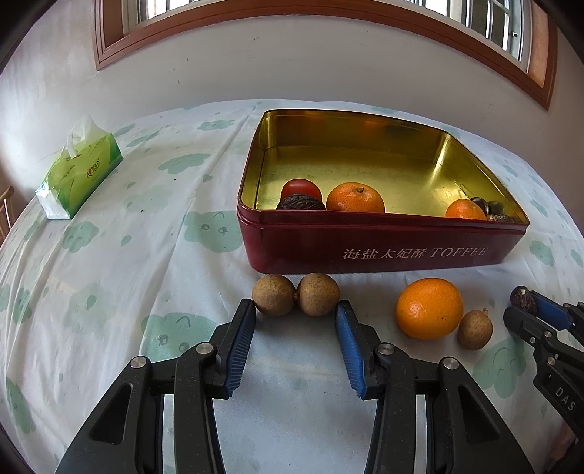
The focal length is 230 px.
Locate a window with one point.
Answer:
[330, 10]

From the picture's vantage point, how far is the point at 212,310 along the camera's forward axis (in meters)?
0.13

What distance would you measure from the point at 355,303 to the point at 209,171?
19.6 cm

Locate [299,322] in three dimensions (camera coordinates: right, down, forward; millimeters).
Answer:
(4, 48, 122)

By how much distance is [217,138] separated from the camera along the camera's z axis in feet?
0.95

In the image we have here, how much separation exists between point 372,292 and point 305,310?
49mm

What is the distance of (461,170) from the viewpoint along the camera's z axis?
0.699ft

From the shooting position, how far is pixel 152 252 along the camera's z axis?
155 mm

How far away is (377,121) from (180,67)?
0.57m

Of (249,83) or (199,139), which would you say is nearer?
(199,139)

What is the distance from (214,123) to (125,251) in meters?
0.27

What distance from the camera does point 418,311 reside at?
0.10 meters

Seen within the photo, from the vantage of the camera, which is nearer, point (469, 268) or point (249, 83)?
point (469, 268)

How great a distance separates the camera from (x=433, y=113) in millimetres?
479

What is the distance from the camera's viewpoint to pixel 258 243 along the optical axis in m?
0.12

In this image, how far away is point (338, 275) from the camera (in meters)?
0.14

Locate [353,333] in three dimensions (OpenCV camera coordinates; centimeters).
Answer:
(2.5, 4.0, 8.6)

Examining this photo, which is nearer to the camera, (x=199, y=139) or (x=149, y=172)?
(x=149, y=172)
